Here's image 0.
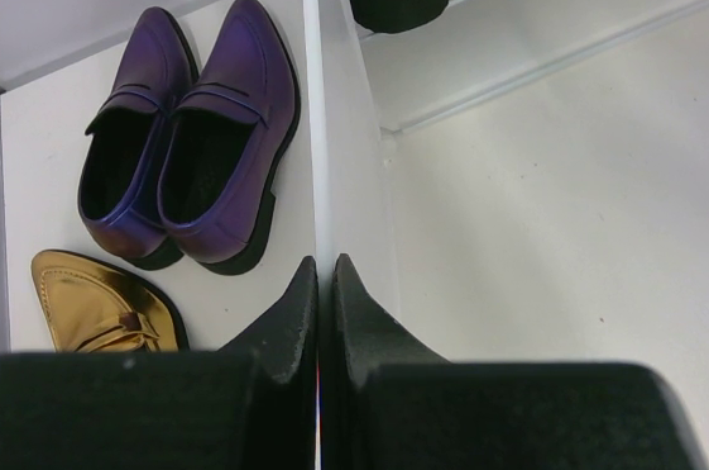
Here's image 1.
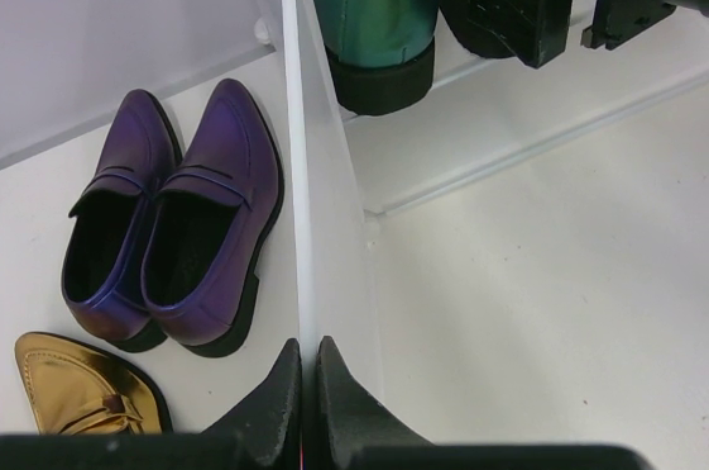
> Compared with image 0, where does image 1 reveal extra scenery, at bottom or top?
top
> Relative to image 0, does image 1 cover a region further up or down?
up
